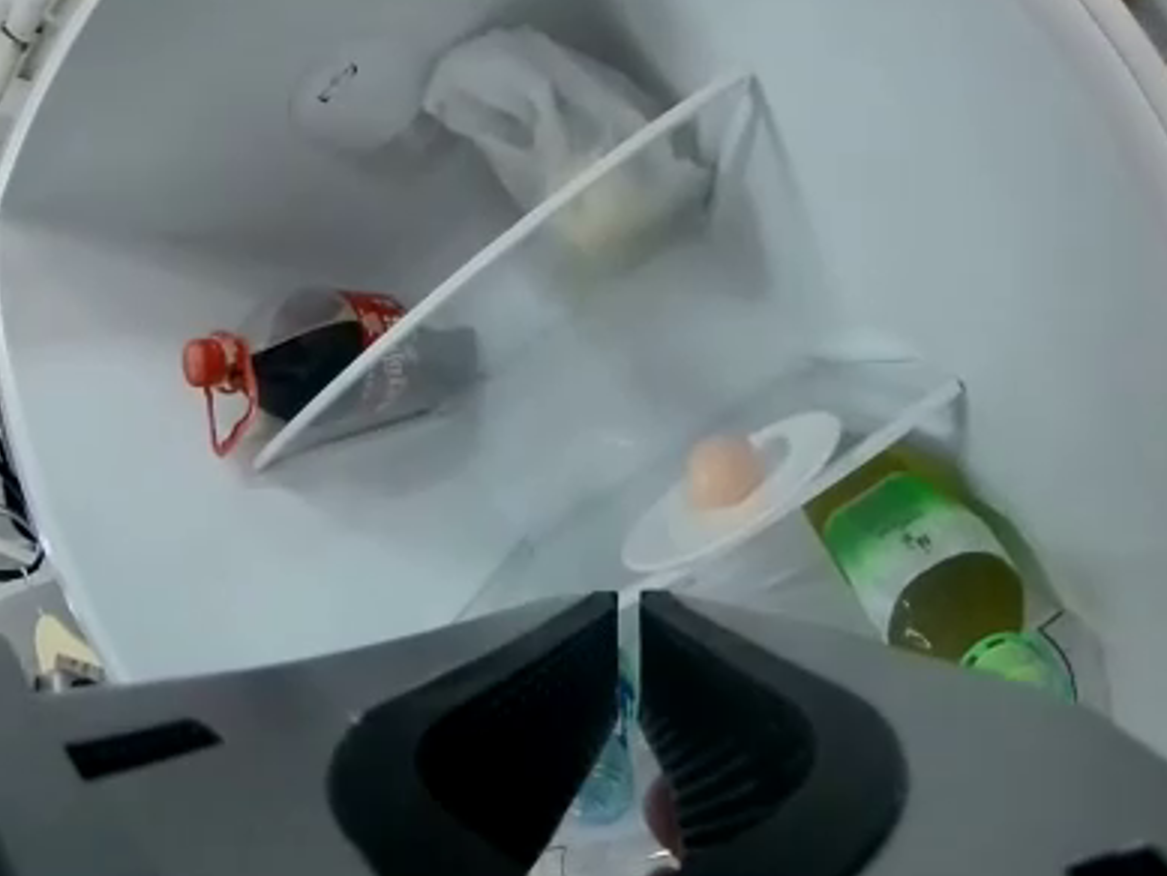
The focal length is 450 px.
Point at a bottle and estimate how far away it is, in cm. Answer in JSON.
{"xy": [925, 565], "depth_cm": 20.8}
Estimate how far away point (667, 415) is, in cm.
51.1
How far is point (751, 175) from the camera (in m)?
0.299
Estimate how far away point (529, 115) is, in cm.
31.9
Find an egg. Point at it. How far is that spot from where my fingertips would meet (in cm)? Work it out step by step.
Where the fingertips would meet: at (594, 599), depth ≈ 10.7 cm
Egg: at (724, 466), depth ≈ 25.2 cm
Forward = object depth - fingertip depth = 25.2 - 10.7 = 14.5 cm
Right of the fingertips ≈ 6.5 cm
Down from the fingertips ≈ -0.7 cm
Distance = √(forward² + right² + down²) = √(14.5² + 6.5² + (-0.7)²) = 15.9 cm
